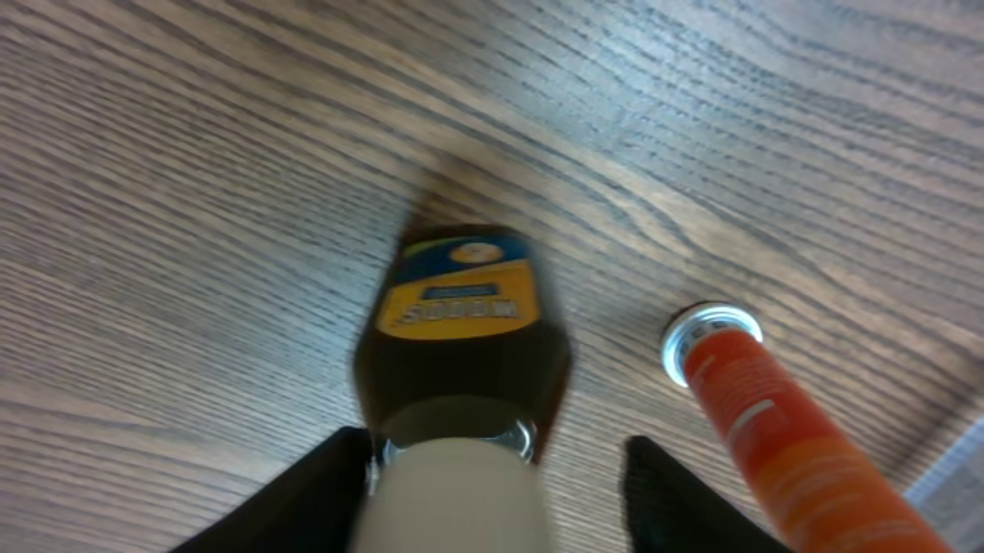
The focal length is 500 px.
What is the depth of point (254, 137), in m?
0.145
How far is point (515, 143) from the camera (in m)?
0.148
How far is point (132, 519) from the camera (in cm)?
21.1
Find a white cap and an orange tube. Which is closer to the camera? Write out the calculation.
White cap: pixel (455, 501), depth ≈ 6.5 cm
Orange tube: pixel (838, 512), depth ≈ 10.3 cm
Depths: 6.5 < 10.3
Closer: white cap
